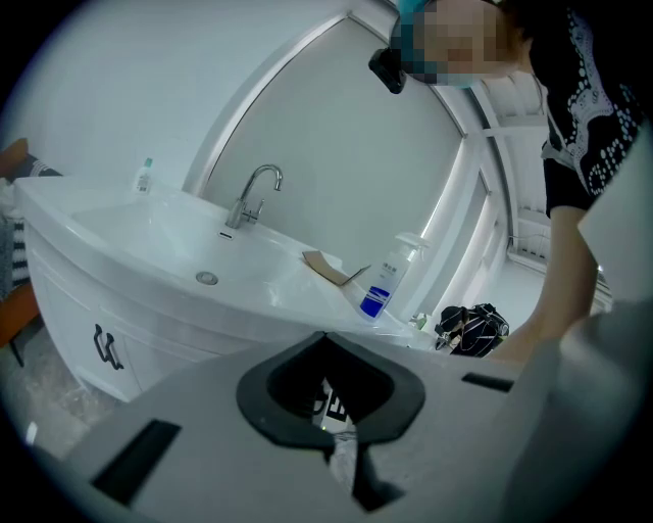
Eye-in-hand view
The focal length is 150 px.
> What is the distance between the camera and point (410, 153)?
0.991 m
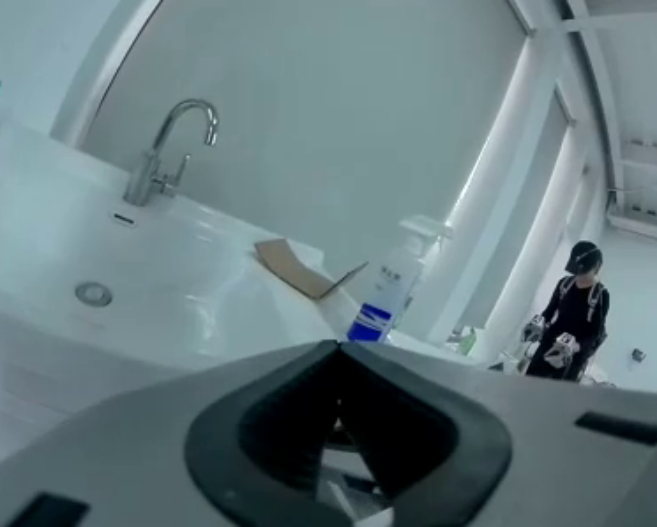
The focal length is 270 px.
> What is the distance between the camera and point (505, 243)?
1.765 m
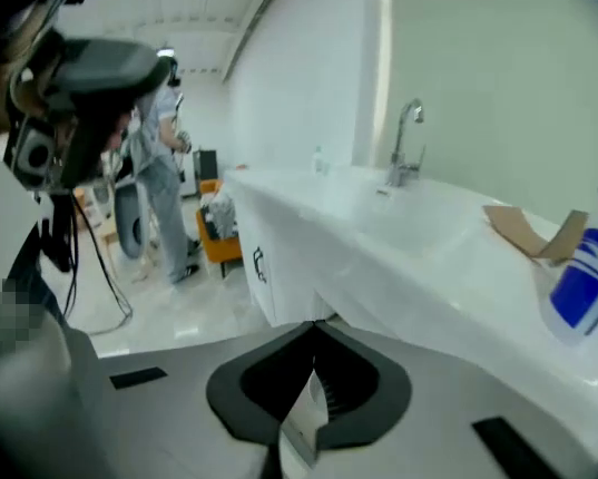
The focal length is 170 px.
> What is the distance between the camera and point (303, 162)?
1.058 m
